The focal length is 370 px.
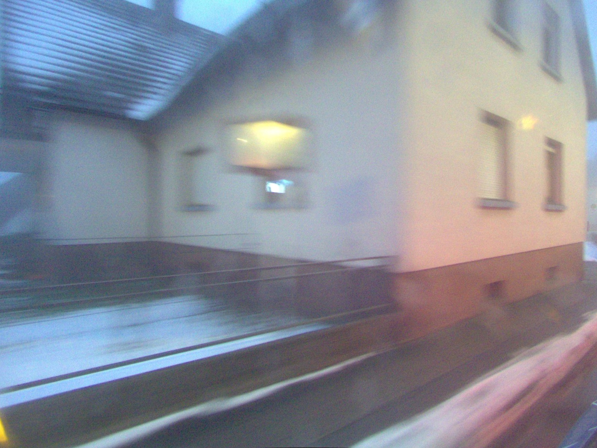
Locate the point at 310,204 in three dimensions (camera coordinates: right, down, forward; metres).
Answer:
(0.19, -0.29, 5.63)

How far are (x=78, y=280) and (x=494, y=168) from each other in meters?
9.86

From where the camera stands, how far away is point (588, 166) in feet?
30.0

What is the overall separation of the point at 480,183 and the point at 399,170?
1.81m

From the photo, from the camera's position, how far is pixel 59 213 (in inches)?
371

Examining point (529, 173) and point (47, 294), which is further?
point (47, 294)

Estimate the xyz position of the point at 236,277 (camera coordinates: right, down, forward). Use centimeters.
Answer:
(-125, 104, 744)

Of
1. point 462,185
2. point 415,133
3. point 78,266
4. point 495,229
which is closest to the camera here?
point 415,133

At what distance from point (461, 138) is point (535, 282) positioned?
11.8 feet

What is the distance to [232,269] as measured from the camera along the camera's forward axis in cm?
753

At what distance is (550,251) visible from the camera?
291 inches

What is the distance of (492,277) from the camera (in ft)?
19.0

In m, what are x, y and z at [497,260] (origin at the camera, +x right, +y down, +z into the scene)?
(3.19, 0.57, 5.87)

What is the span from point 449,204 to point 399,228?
999 mm

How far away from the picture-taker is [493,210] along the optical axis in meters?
5.71

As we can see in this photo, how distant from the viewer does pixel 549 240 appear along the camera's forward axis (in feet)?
24.0

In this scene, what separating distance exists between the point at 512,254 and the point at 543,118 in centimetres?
281

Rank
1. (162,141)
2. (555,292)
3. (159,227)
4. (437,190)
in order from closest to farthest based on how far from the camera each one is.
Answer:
1. (162,141)
2. (437,190)
3. (555,292)
4. (159,227)

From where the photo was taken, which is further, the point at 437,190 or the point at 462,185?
the point at 462,185

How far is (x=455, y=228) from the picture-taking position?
4.98m

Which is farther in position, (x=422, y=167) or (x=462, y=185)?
(x=462, y=185)

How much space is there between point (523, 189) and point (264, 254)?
15.6 ft

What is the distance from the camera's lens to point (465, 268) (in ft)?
17.0
